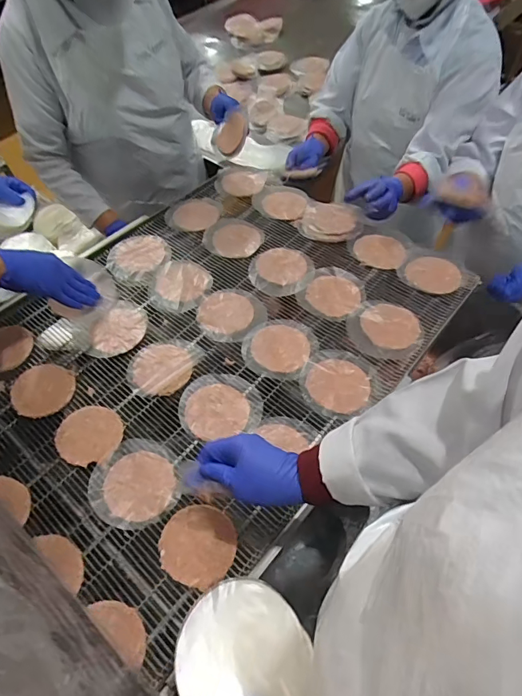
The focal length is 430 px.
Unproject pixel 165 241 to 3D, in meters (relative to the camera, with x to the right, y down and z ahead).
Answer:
(-0.191, -0.214, 0.868)

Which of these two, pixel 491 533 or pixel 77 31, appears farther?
pixel 77 31

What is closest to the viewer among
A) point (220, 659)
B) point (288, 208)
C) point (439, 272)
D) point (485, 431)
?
point (485, 431)

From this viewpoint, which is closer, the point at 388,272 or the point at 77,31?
the point at 388,272

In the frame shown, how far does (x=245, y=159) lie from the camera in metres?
1.446

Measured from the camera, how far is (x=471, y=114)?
948 mm

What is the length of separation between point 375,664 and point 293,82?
1.870 m

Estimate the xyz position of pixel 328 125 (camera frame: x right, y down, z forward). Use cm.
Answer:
(18.7, -61.3, 119.2)

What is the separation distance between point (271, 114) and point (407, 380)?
1.221 meters

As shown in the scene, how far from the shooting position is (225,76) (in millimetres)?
1766

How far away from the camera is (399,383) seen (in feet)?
2.139

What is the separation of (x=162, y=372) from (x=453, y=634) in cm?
58.1

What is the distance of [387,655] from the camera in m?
0.205

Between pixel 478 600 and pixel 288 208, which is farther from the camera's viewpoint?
pixel 288 208

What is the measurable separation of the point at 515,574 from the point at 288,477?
32.7 centimetres

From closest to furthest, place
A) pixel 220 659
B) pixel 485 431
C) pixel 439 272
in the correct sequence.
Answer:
pixel 485 431, pixel 220 659, pixel 439 272

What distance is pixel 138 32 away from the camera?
98.8cm

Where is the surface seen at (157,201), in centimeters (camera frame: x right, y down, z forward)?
(-30.2, -42.7, 125.6)

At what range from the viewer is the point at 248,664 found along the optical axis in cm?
40.8

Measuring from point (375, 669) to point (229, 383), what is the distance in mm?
482

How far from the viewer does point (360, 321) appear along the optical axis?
72.6 cm

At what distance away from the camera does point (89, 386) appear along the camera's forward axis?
0.677m

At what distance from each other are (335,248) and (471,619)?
2.501 feet
